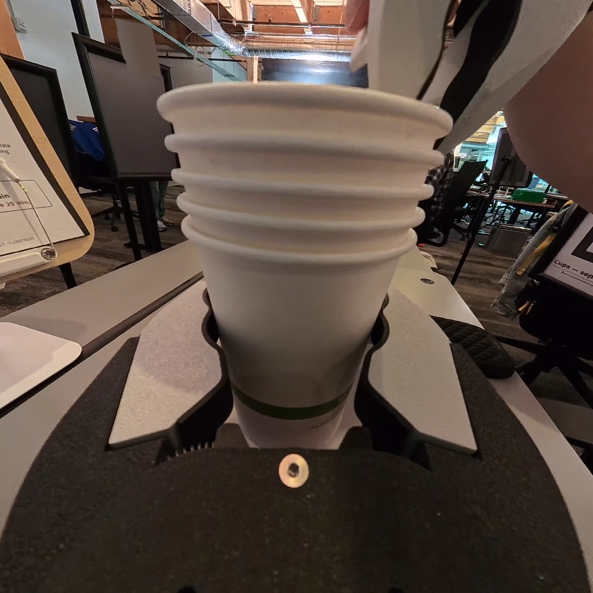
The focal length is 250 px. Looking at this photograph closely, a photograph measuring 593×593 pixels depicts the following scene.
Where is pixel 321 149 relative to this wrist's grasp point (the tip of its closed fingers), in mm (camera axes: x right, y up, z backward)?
(6, 24, 91)

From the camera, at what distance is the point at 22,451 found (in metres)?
0.217

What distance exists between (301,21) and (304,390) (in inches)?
253.29

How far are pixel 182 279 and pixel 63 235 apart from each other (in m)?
0.257

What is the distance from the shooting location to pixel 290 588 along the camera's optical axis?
1.44 inches

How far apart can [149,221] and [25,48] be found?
479.6 centimetres

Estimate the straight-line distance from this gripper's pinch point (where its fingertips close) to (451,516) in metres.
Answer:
0.114

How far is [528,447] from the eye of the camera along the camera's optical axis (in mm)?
58

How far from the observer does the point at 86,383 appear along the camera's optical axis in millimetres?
282

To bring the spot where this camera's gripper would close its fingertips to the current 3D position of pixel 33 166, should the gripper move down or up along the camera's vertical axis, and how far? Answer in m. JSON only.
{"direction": "up", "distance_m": 0.127}

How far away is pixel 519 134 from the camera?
0.238 metres

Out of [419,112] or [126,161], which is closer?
[419,112]

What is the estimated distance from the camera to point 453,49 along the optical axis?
10.1 cm

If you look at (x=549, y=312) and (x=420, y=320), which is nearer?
(x=420, y=320)

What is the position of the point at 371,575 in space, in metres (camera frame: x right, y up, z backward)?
(0.011, -0.042, -0.038)

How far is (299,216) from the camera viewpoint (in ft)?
0.202

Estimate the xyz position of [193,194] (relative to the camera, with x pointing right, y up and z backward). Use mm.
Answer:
(-29, 29, -70)

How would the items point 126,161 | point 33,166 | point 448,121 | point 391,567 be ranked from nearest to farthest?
point 391,567
point 448,121
point 33,166
point 126,161

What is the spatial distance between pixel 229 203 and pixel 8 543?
0.077 m

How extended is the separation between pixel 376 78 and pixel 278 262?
0.238 feet

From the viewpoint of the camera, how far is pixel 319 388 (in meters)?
0.099

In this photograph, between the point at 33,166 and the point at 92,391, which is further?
the point at 33,166

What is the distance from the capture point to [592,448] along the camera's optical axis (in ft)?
1.326

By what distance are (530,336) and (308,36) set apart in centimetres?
597.0

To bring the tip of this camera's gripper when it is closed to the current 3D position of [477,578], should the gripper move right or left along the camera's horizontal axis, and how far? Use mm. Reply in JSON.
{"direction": "right", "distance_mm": 28}

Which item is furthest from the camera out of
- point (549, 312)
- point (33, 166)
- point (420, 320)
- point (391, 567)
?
point (549, 312)

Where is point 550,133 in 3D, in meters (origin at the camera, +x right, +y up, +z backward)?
(0.227, 0.145, -0.222)
